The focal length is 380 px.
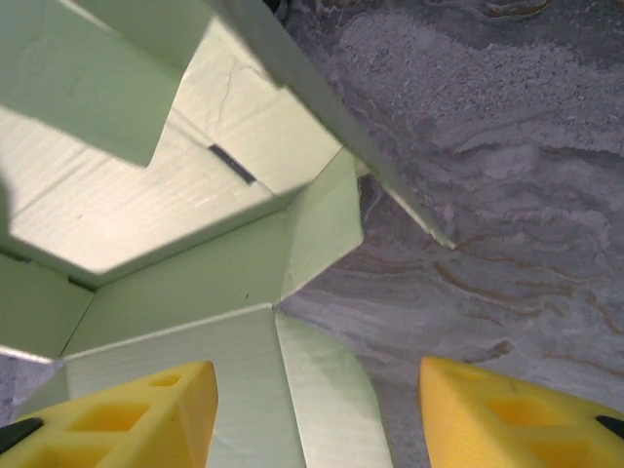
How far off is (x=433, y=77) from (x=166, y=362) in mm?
201

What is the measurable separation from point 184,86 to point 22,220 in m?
0.110

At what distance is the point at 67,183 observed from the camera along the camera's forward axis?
0.144 meters

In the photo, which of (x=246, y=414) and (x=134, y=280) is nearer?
(x=246, y=414)

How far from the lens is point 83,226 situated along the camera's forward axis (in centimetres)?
16.3

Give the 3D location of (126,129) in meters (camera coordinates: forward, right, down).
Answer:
(0.087, -0.043, -0.024)

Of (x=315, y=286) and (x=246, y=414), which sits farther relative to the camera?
(x=315, y=286)

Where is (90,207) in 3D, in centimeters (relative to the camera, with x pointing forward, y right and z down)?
(15.3, -9.0, -1.1)

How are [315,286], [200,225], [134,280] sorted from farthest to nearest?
[315,286] → [134,280] → [200,225]

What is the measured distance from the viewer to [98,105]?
8.5 centimetres

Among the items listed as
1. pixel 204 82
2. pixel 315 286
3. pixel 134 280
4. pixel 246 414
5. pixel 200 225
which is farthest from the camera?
pixel 315 286

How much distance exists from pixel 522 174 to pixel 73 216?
202 mm

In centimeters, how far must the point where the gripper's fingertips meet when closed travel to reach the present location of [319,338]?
2.0

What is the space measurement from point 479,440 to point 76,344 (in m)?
0.195

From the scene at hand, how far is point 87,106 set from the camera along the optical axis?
0.083 meters

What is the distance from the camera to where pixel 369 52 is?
24.6 cm

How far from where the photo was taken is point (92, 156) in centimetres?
13.2

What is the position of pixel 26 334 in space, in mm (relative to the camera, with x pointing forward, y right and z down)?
(179, -136, 48)

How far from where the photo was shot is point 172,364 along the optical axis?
0.155 metres

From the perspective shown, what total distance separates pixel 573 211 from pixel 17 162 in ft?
0.733

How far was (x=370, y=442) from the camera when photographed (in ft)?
0.334

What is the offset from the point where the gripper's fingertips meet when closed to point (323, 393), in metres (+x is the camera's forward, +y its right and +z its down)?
(0.017, 0.002, 0.011)

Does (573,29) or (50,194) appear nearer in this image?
(50,194)

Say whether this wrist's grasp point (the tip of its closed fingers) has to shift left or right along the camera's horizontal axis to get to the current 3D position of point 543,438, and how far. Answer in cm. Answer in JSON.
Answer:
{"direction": "right", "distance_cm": 3.5}

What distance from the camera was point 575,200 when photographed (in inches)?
6.50

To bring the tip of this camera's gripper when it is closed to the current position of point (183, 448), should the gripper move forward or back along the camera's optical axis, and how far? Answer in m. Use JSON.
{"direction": "back", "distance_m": 0.020}

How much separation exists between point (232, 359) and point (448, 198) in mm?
134
